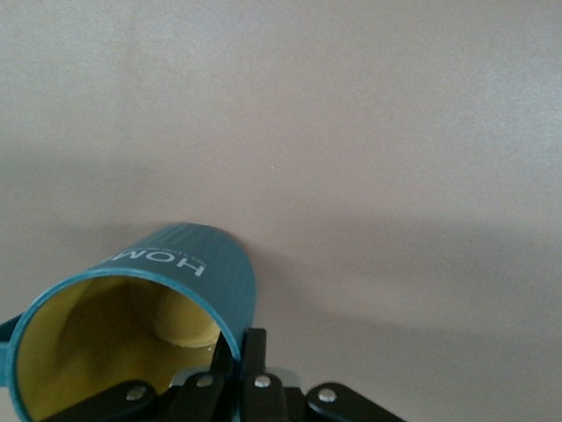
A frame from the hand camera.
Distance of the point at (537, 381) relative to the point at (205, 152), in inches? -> 9.2 in
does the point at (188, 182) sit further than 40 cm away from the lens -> No
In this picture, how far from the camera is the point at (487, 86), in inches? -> 8.0 in
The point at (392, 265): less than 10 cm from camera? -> No
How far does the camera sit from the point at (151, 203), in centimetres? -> 22.3 cm
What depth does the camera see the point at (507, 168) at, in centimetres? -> 21.1 cm
